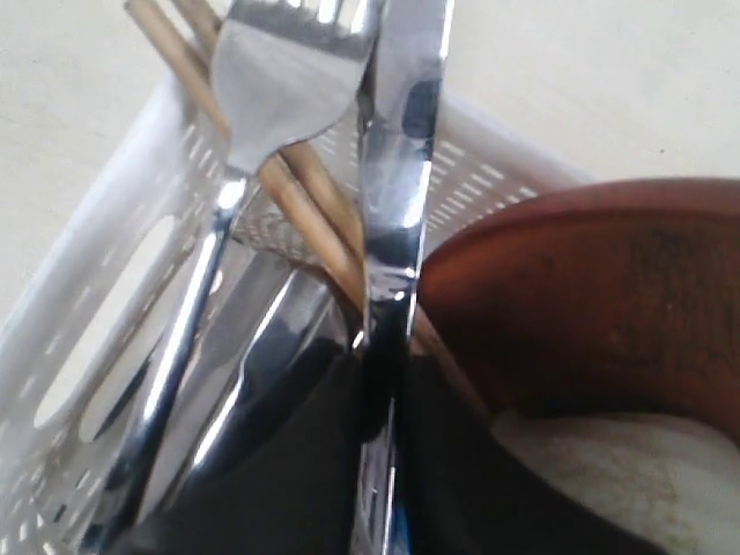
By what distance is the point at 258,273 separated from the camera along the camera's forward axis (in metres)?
0.12

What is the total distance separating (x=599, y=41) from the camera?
0.21 m

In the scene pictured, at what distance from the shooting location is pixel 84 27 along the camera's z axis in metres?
0.18

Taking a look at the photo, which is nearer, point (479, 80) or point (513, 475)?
point (513, 475)

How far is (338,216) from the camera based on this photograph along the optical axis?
0.11m

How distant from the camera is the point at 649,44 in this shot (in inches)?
8.19

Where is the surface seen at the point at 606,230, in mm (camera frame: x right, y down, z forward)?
(41, -4, 98)

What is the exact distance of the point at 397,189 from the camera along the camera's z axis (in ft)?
0.29

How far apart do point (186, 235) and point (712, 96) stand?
0.19 m

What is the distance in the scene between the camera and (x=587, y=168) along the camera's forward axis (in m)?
0.20

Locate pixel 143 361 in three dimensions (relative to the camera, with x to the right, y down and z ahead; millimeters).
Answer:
(-52, 25, 134)

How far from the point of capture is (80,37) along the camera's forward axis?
0.18 meters

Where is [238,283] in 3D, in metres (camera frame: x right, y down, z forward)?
(-0.028, 0.006, 0.123)

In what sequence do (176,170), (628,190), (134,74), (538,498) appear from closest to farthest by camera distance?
(538,498)
(628,190)
(176,170)
(134,74)

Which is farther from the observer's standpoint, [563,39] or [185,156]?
[563,39]

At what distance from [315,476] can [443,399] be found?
0.03 meters

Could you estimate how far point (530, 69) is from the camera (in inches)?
7.97

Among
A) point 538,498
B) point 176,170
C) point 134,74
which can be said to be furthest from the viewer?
point 134,74

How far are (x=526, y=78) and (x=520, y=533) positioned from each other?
17.5 cm

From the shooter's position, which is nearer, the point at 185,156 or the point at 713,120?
the point at 185,156

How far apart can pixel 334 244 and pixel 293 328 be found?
0.02 m

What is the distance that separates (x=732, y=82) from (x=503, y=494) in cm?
20.6

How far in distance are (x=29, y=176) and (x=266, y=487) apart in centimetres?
15.4
